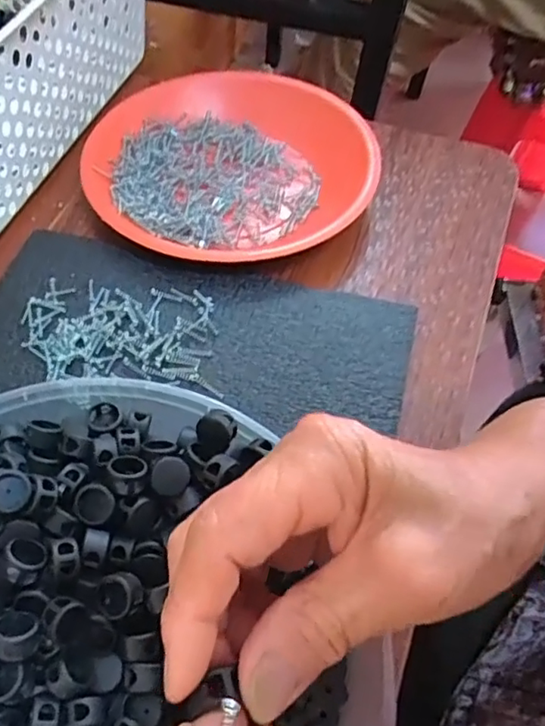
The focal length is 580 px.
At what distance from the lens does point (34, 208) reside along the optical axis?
401mm

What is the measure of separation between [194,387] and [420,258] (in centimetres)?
18.6

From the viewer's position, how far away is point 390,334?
34.6cm

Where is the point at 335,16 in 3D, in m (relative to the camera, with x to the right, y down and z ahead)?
(0.053, -0.320, 0.594)

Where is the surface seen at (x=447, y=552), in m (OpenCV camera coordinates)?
(0.046, 0.052, 0.162)

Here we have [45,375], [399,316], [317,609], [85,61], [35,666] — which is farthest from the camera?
[85,61]

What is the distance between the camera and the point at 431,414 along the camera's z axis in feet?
1.11

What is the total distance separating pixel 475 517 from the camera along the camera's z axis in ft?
0.56

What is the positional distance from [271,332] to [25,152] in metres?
0.20

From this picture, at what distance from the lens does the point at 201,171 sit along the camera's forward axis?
42.3 centimetres

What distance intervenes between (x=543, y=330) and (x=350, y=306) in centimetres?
37.3

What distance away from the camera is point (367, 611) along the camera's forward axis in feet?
0.52

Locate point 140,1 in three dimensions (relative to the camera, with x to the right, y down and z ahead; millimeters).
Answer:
(-103, -271, 458)

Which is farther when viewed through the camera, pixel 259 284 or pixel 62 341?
pixel 259 284

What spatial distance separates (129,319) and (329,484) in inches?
8.27

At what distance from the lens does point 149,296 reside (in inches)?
13.75

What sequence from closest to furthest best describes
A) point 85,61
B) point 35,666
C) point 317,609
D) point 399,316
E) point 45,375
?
point 317,609 < point 35,666 < point 45,375 < point 399,316 < point 85,61

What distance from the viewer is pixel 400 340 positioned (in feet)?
1.13

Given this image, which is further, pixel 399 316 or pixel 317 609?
pixel 399 316

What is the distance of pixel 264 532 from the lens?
6.11 inches

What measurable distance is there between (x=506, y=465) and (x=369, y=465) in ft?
0.17

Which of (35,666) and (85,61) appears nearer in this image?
(35,666)

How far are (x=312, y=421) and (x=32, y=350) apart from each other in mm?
211
